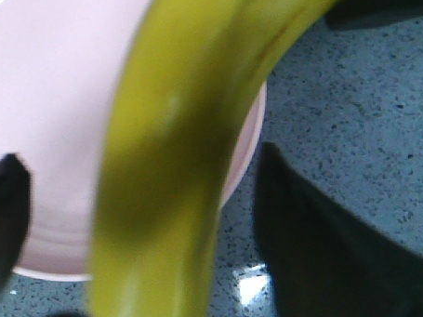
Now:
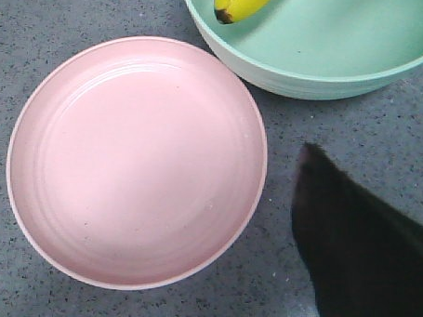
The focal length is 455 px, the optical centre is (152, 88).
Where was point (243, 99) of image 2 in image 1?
hidden
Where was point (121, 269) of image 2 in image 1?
[69, 245]
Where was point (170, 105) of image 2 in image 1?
[125, 13]
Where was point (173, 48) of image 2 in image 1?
out of view
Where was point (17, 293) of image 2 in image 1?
out of view
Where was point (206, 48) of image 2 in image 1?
out of view
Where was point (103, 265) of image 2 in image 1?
[45, 242]
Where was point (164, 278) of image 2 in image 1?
hidden
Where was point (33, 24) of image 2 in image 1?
out of view
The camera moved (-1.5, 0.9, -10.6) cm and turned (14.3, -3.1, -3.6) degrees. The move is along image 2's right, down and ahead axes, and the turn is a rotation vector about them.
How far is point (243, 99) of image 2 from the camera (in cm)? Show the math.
In image 1: hidden, so can't triangulate
Depth ~ 34.8 cm
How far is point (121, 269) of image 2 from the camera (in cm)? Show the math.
In image 1: (69, 245)
Lens distortion: small
Corrected for the turn = (69, 245) rotated by (-14.3, 3.1, 3.6) degrees = (71, 379)
Shift in y = 379 - 269 = 110 px
Pixels from centre = 379 - 88 = 291 px
Depth = (focal length * move down - pixels from centre * move ahead) / shift = (455 * 0.9 - 291 * (-10.6)) / 110 = (409.5 - (-3084.6)) / 110 = 3494.1 / 110 = 31.8 cm
